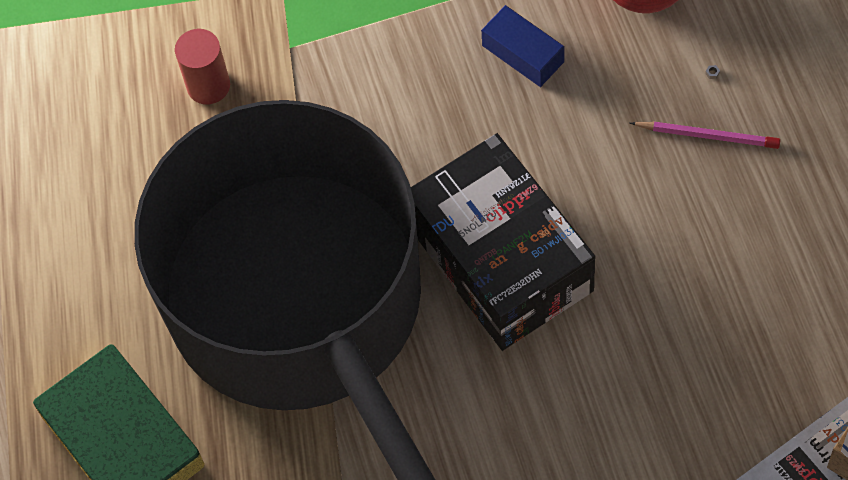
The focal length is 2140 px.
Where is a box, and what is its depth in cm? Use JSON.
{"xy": [501, 241], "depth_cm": 155.2}
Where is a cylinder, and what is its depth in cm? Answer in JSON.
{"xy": [202, 66], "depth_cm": 163.5}
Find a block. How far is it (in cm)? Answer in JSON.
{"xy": [523, 46], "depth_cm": 166.5}
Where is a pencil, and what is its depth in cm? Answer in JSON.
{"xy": [710, 134], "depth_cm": 164.3}
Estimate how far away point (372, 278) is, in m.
1.610
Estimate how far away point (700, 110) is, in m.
1.662
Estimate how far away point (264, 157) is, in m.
1.619
